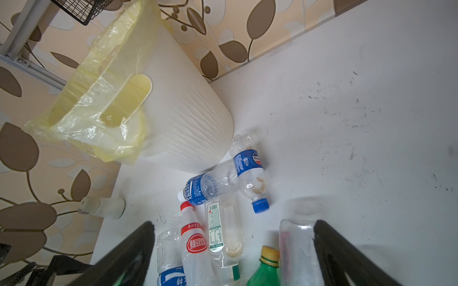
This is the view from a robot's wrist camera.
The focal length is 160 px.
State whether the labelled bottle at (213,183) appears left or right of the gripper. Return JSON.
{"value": "left"}
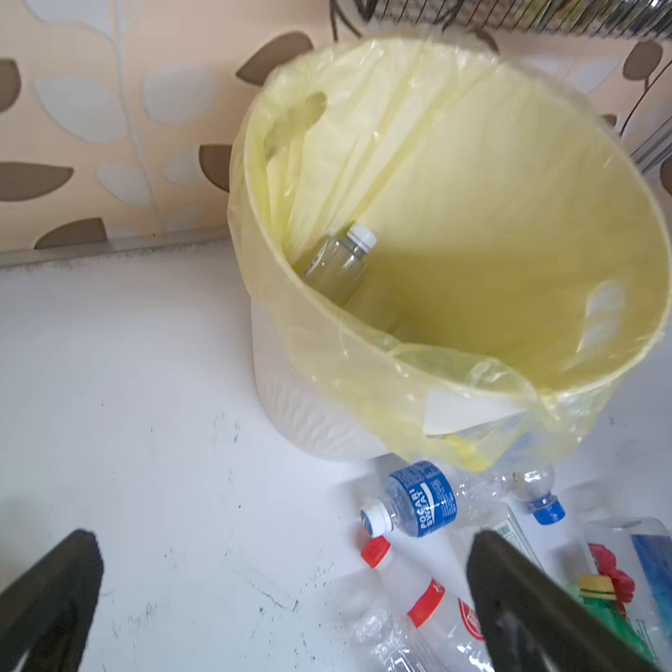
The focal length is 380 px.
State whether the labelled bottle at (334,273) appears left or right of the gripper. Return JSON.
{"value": "right"}
